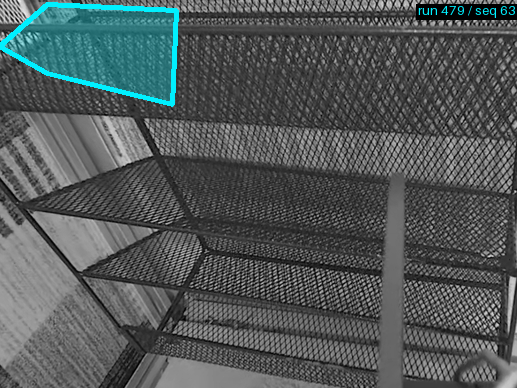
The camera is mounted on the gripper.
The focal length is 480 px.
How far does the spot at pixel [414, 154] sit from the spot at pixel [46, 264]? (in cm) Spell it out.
Thirty-six centimetres
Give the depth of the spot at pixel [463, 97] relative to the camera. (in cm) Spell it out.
Seventeen centimetres
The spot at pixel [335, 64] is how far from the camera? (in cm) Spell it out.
Nineteen centimetres
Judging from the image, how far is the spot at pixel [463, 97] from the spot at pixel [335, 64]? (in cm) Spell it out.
Five centimetres
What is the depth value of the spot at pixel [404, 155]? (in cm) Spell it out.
Thirty-nine centimetres
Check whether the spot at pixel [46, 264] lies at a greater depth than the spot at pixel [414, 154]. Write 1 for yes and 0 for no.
1
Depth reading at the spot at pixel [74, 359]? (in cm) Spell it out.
Fifty-six centimetres
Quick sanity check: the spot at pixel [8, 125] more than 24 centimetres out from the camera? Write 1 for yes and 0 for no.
1
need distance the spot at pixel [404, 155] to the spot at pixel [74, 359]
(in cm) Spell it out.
Thirty-nine centimetres
